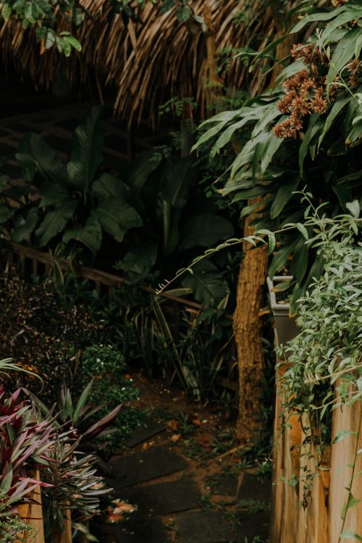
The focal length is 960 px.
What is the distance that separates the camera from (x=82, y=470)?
4.55 meters

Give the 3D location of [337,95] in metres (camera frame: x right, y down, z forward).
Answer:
(0.60, -0.67, 3.66)

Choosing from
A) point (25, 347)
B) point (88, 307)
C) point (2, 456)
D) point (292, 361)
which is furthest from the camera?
point (88, 307)

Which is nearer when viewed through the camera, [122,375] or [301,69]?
[301,69]

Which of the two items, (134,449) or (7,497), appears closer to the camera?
(7,497)

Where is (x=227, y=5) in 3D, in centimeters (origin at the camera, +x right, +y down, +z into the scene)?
(30, -169, 611)

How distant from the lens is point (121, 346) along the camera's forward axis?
725 cm

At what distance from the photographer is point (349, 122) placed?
3593mm

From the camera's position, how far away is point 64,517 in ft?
14.4

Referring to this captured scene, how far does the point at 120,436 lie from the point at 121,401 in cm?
55

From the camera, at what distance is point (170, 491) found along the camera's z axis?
20.3 feet

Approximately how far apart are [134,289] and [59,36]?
269 cm

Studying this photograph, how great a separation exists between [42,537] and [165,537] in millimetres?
2038

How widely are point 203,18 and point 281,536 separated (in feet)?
10.4

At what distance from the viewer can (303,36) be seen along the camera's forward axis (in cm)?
512

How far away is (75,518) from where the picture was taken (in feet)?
16.1

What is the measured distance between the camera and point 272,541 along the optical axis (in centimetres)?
558

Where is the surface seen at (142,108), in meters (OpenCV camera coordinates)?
(-0.30, -1.27, 7.43)

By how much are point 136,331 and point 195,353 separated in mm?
539

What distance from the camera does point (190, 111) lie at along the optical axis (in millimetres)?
6687

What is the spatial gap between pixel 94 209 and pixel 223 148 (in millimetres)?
1417

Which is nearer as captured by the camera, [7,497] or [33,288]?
[7,497]

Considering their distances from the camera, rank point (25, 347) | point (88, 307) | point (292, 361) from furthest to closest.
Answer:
point (88, 307), point (25, 347), point (292, 361)
